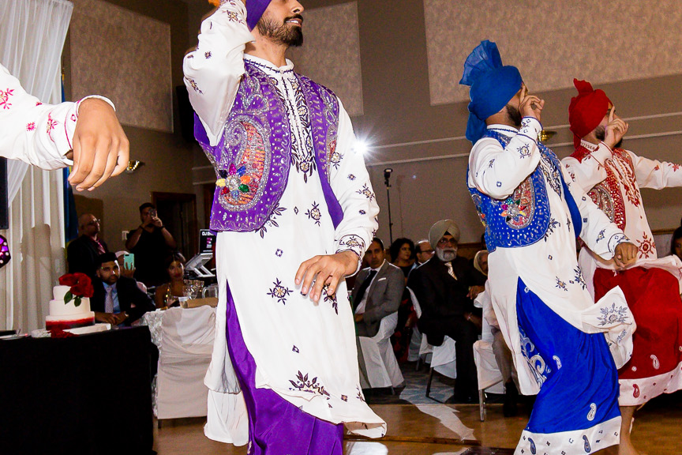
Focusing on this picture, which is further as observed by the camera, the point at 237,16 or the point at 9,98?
the point at 237,16

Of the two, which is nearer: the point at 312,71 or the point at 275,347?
the point at 275,347

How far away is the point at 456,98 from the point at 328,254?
27.2 ft

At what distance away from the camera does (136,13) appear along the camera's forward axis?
1013cm

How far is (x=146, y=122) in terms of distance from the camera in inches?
400

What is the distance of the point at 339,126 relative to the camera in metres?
2.37

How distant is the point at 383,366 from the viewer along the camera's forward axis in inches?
284

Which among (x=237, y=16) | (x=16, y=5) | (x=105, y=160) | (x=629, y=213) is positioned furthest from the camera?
(x=16, y=5)

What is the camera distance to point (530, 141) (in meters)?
3.30

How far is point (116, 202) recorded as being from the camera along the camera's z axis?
962 cm

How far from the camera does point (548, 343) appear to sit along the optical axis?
3442mm

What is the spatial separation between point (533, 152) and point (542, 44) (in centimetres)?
709

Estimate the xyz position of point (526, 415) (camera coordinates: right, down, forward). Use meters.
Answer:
(1.21, 1.25, 6.22)

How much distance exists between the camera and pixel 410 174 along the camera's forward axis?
34.2ft

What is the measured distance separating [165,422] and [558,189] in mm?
3903

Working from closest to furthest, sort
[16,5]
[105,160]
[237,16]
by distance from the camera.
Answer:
[105,160], [237,16], [16,5]

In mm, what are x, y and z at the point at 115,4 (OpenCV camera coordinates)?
(-2459, -2426, 9753)

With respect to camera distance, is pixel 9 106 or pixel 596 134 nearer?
pixel 9 106

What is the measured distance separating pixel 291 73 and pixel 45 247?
20.9ft

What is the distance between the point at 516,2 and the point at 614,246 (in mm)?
6791

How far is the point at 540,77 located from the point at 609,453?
6.03 metres

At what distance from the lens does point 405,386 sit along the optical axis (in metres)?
7.99

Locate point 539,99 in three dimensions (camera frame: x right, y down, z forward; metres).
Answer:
(0.71, -0.46, 3.43)
